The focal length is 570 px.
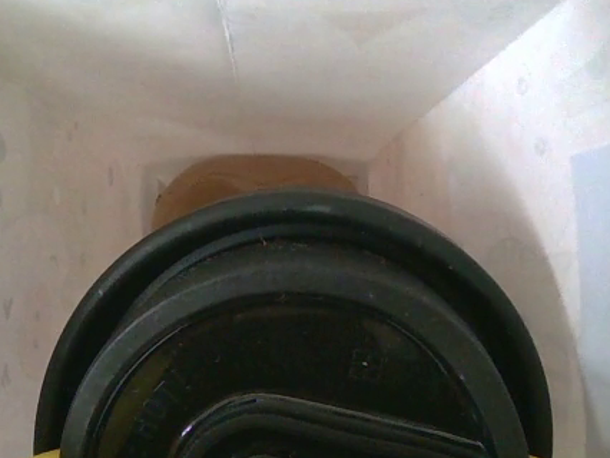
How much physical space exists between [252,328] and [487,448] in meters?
0.034

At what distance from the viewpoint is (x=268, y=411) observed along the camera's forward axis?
0.232 ft

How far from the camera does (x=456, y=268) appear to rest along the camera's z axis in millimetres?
85

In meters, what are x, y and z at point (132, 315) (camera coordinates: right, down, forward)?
(-0.024, 0.012, 0.079)

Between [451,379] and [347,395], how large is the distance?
0.54 inches

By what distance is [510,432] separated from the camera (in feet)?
0.236

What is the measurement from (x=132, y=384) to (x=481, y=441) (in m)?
0.046

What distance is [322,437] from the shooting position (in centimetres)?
7.1

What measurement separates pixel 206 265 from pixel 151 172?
5.41 inches

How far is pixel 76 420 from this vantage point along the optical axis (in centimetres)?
7.2

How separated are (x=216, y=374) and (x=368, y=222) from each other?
0.101ft

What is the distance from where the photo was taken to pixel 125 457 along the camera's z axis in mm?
72

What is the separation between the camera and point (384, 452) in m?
0.071

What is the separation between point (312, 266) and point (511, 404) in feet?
0.104

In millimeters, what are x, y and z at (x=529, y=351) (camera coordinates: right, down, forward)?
(35, 19, 87)

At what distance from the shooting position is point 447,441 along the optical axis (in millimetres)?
72

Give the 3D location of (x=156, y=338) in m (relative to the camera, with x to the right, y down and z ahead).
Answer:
(-0.019, 0.014, 0.072)

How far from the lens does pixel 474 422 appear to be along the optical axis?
73 millimetres
